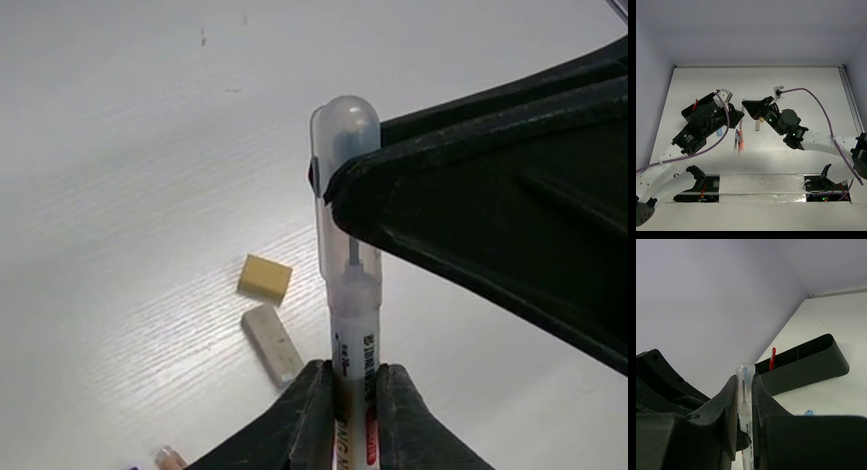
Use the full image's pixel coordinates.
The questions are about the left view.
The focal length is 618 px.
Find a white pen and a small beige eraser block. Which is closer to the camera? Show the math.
White pen: pixel (357, 314), depth ≈ 13.2 cm
Small beige eraser block: pixel (265, 280), depth ≈ 41.4 cm
Depths: 13.2 < 41.4
Answer: white pen
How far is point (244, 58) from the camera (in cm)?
49.5
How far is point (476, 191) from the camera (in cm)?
11.6
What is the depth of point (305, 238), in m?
0.449
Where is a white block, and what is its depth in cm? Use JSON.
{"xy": [272, 346], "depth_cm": 39.9}
